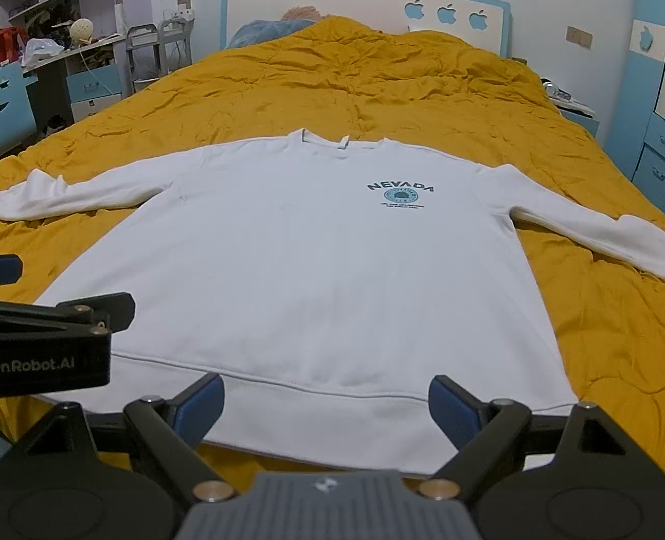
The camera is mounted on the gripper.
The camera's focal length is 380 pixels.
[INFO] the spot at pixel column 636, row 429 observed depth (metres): 0.213
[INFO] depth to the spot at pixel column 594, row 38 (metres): 1.483
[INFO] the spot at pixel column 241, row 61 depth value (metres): 1.301
